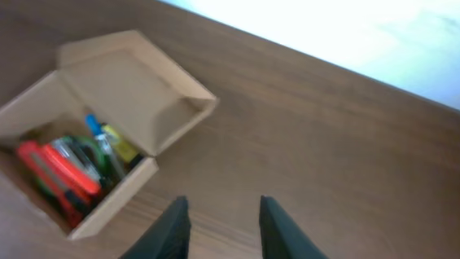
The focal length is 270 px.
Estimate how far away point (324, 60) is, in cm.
59.7
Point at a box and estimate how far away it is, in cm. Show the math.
Pixel: (116, 79)
Opposite edges: (22, 193), (161, 52)
Apparent span = √((161 - 22)² + (193 - 52)²) = 198 px
True span ≈ 28.1 cm
Depth = focal length × true span / apparent span = 270 × 28.1 / 198 = 38.3 cm
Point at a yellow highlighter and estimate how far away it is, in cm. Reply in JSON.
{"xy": [125, 150], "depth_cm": 43.4}
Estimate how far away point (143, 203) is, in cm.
42.6
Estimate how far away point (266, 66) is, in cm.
56.4
